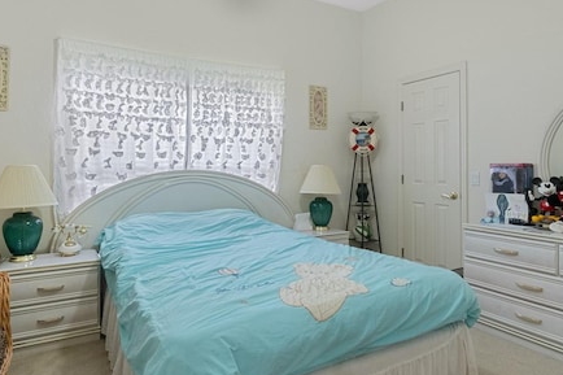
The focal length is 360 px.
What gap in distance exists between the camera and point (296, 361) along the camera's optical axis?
4.46 feet

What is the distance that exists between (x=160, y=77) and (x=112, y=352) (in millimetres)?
2162

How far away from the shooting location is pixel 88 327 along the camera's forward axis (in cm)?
246

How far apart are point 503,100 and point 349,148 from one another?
1.60 m

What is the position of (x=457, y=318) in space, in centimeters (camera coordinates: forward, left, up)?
(186, -84, -63)

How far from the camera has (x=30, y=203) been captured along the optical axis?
224 centimetres

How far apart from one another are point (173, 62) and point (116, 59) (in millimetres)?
486

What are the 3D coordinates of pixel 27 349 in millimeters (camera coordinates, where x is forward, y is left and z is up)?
(2262, 1658, -1053)

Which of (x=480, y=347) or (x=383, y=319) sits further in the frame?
(x=480, y=347)

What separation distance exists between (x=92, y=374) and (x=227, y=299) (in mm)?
1222

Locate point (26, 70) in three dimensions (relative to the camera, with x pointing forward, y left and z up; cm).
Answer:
(252, 193, 88)

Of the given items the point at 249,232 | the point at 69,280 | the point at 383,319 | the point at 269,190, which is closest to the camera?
the point at 383,319

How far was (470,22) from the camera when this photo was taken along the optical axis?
329 cm

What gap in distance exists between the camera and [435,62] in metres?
3.60

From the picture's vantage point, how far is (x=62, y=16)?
8.64ft

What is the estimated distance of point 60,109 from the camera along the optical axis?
8.66ft

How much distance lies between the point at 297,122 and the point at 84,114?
2.10 m

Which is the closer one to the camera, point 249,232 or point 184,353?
point 184,353

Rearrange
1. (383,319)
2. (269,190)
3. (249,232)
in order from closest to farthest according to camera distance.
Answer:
(383,319) → (249,232) → (269,190)

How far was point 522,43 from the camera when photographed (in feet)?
9.74

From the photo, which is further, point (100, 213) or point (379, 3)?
point (379, 3)

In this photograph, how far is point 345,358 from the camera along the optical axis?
5.00 feet

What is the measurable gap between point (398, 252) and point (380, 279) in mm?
2392
